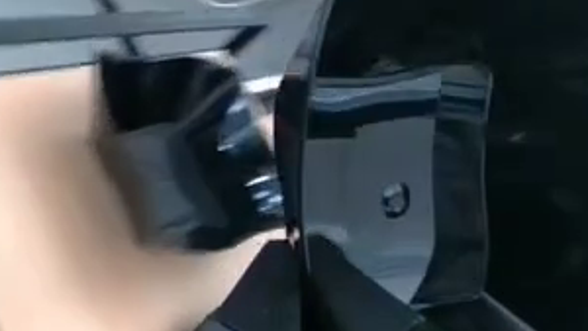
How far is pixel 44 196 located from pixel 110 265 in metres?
0.036

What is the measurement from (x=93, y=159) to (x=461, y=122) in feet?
0.538

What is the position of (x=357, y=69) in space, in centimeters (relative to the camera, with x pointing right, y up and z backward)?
(1.3, 2.0, -13.7)

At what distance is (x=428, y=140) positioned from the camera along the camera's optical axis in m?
0.148

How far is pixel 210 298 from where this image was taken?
26.3 centimetres

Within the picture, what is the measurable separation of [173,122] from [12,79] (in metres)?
0.068

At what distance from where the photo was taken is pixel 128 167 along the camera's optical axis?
0.241m

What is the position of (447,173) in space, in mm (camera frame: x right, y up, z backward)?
(35, -2, -150)

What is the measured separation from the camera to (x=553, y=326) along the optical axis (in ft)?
0.484

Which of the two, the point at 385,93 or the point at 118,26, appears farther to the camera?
the point at 118,26

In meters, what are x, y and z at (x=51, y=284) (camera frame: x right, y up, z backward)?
(-0.086, -0.042, -0.218)

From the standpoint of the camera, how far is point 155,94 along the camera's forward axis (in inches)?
10.43

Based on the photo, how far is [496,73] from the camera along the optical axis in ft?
0.491

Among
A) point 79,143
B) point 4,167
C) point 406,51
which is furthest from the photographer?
point 79,143

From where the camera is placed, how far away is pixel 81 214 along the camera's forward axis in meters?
0.242

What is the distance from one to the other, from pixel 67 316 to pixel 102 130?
88 millimetres

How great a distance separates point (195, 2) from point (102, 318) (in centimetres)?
217.4

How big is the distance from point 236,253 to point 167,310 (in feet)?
0.167

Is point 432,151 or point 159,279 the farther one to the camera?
point 159,279

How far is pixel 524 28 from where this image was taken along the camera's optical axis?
143 mm

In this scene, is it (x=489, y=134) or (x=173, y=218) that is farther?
(x=173, y=218)

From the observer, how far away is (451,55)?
5.68 inches

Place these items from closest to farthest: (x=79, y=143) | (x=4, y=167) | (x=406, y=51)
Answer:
(x=406, y=51)
(x=4, y=167)
(x=79, y=143)
